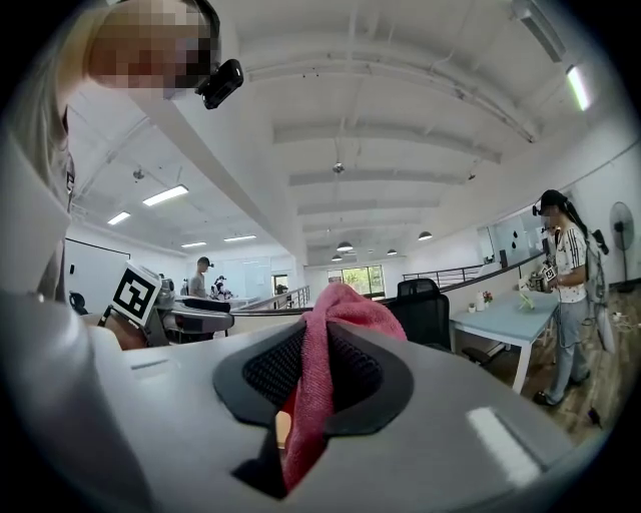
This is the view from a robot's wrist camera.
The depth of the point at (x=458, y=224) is 13.7ft.
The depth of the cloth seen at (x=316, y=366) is 0.3ft.
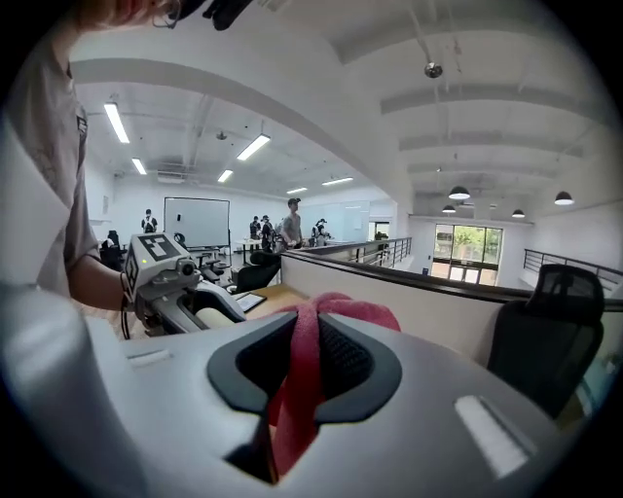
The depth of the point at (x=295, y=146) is 12.6ft.
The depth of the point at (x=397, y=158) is 11.0ft.
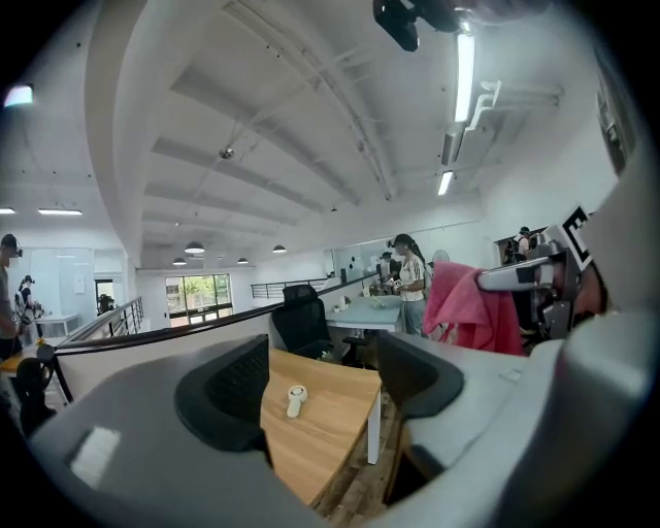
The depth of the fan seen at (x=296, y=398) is 1.5ft.
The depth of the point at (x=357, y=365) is 3.7ft.
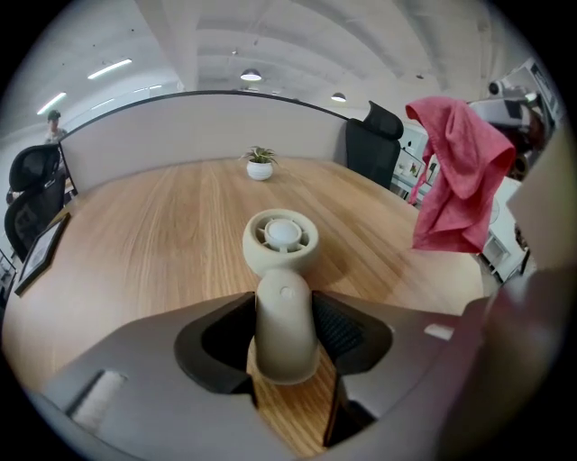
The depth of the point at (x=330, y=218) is 0.7ft.
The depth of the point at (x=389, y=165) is 2.5ft.
